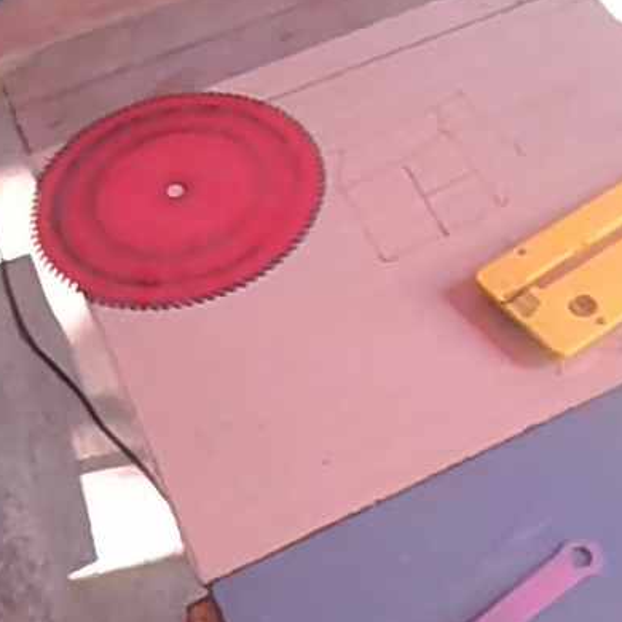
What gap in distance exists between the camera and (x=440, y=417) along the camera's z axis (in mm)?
659

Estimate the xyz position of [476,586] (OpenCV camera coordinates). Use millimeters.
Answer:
(100, 166, 584)

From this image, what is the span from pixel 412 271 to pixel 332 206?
0.311 feet

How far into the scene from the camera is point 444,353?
693mm

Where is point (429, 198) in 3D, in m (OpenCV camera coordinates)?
(0.096, -0.091, 0.787)

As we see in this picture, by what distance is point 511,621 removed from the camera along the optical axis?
56.3 cm

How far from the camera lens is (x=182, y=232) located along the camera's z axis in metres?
0.787

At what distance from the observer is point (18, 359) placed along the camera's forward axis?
1.828m

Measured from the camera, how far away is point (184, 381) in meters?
0.689

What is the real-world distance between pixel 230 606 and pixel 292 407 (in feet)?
0.467

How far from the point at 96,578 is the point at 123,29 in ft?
2.965

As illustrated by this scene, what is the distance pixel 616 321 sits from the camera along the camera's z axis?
681mm

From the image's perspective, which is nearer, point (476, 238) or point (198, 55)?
point (476, 238)

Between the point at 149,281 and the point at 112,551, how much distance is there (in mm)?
948

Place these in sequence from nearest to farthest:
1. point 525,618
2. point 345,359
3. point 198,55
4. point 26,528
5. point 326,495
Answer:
point 525,618 < point 326,495 < point 345,359 < point 198,55 < point 26,528

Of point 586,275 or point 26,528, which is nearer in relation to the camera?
point 586,275

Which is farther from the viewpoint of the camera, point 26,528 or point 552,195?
point 26,528

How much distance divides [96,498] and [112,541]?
0.272 feet

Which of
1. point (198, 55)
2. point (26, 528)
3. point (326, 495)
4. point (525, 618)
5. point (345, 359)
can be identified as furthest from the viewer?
point (26, 528)

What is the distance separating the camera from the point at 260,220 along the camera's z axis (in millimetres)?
791

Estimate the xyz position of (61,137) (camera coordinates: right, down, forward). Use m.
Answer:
(-0.222, -0.154, 0.882)

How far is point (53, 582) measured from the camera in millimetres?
1536

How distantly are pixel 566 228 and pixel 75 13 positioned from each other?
1.873ft
